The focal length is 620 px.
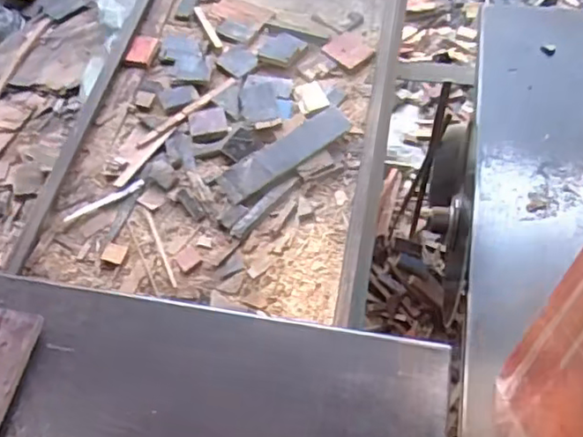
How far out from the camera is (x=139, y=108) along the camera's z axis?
1062mm

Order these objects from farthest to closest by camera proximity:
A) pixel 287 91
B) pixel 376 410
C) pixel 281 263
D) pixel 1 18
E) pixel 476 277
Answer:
pixel 1 18 → pixel 287 91 → pixel 281 263 → pixel 476 277 → pixel 376 410

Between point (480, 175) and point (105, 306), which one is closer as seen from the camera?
point (105, 306)

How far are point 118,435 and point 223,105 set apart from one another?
563mm

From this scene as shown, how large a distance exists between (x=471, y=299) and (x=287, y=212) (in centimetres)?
28.8

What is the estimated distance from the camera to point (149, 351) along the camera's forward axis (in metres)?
0.726

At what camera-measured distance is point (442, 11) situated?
203.3cm

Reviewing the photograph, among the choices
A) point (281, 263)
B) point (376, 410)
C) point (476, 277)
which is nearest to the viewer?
point (376, 410)

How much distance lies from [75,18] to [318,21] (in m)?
1.329

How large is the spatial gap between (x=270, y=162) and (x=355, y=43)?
305mm

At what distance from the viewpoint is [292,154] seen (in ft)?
3.163

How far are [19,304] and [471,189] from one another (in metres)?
0.608

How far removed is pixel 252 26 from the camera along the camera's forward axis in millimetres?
1163

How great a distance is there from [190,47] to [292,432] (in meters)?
0.722

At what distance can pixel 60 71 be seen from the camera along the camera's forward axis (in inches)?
81.68

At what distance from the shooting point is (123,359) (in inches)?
28.67

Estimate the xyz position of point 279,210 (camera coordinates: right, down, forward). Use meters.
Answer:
(-0.018, -0.012, 0.918)

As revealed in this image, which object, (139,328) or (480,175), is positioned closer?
(139,328)

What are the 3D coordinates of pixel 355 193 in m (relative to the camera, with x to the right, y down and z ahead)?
(0.091, -0.036, 0.906)

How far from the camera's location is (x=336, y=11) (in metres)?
1.175

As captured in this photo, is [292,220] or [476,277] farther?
[292,220]

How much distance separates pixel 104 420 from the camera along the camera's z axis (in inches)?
27.65

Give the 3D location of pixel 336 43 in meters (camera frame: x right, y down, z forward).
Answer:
(0.080, -0.311, 1.112)
